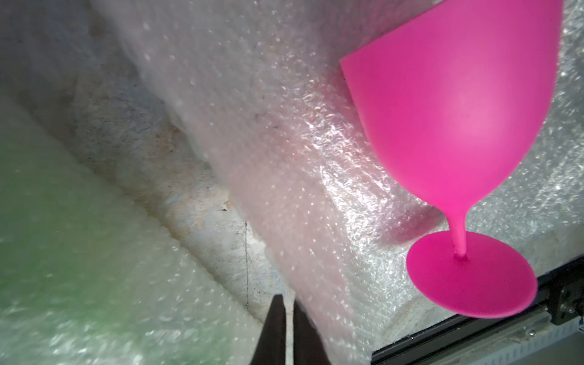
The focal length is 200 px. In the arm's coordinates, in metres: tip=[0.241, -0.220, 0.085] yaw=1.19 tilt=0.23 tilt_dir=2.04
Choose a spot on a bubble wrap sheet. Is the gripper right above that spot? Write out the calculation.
Bubble wrap sheet: at (240, 62)
Where the gripper would land: (273, 224)
Gap right in the image ≈ -0.018 m
Gap up in the image ≈ 0.108 m
Image right, in the arm's axes = (cos(yaw), sin(yaw)) = (cos(1.19), sin(1.19)) = (0.372, 0.928)
Image up, in the arm's axes = (-sin(yaw), cos(yaw)) = (-0.928, 0.372)
Move = gap right × image right + gap up × image up = -0.018 × (0.372, 0.928) + 0.108 × (-0.928, 0.372) = (-0.107, 0.023) m
Target = tip + move = (0.241, -0.220) + (-0.107, 0.023) = (0.134, -0.197) m
Distance to move = √((-0.107)² + 0.023²) = 0.109 m
Lined up (within 0.02 m)? 0.109 ≥ 0.02, so no
